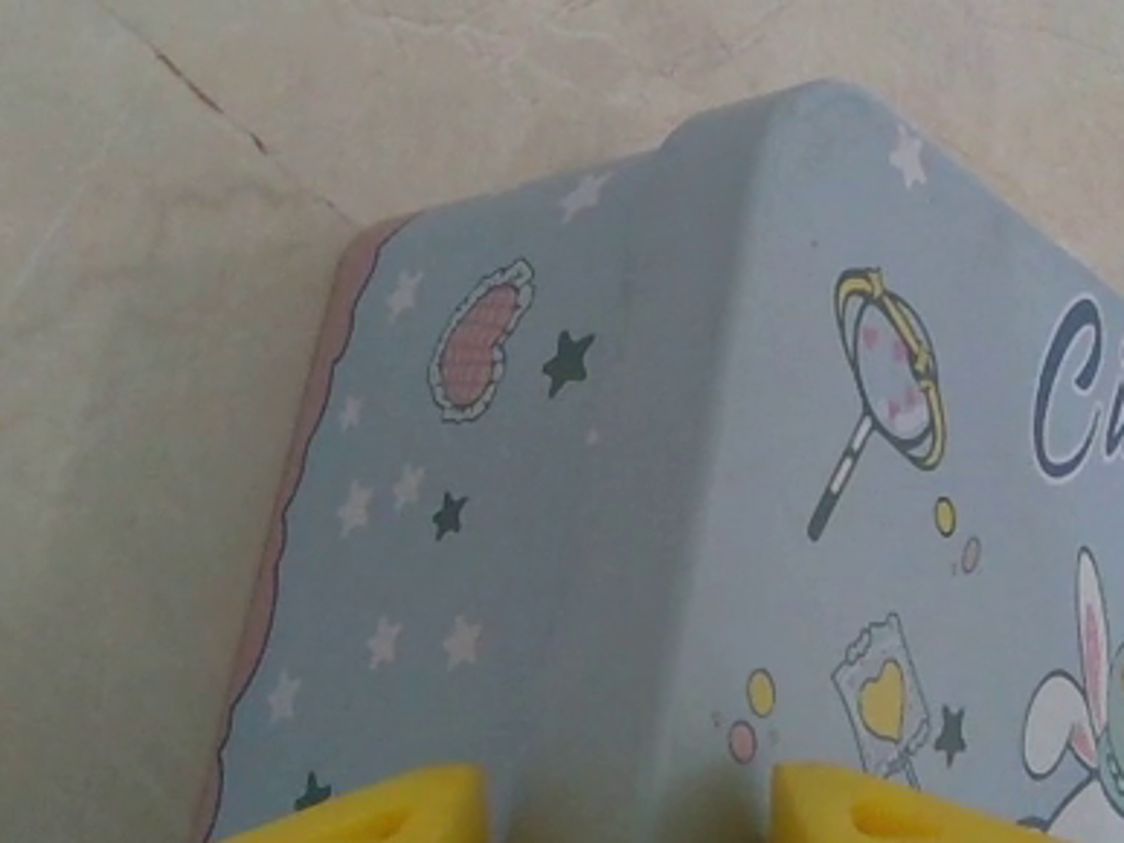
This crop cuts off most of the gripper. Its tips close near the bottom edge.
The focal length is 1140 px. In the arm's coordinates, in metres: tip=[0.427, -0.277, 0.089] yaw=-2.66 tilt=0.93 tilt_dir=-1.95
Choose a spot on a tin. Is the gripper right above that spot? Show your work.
Tin: at (663, 478)
Where the gripper would land: (626, 825)
Offset right in the image ≈ -0.001 m
Offset up in the image ≈ 0.028 m
Image right, in the arm's axes = (cos(yaw), sin(yaw)) = (cos(-2.66), sin(-2.66)) = (-0.886, -0.463)
Image up, in the arm's axes = (-sin(yaw), cos(yaw)) = (0.463, -0.886)
Move = offset right * image right + offset up * image up = -0.001 * (-0.886, -0.463) + 0.028 * (0.463, -0.886) = (0.014, -0.024) m
Goal = tip + move = (0.427, -0.277) + (0.014, -0.024) = (0.441, -0.301) m
Length of the move = sqrt(0.014^2 + (-0.024)^2) = 0.028 m
Lined up (within 0.02 m)? 0.028 >= 0.02, so no
